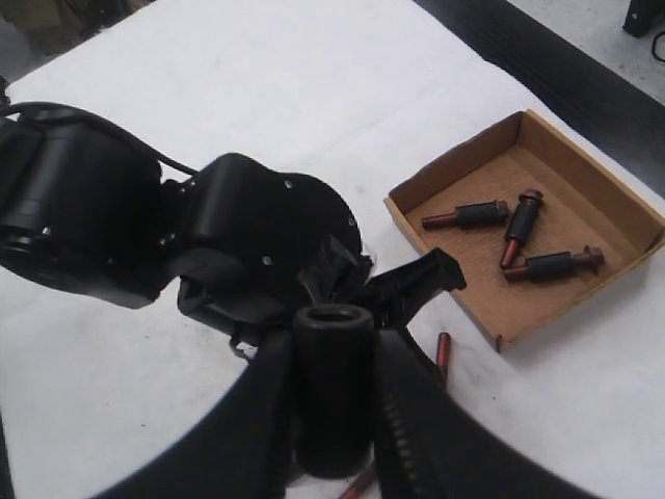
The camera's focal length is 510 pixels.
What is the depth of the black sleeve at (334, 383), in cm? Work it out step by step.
True size ≈ 3.7 cm
Edge pixels: (334, 304), (334, 478)
Size in the image = 478 - 304 = 174 px
Distance = focal length × true size / size in the image = 510 × 3.7 / 174 = 10.8 cm
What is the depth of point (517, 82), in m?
0.52
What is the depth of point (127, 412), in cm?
44.8
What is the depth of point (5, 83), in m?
0.74
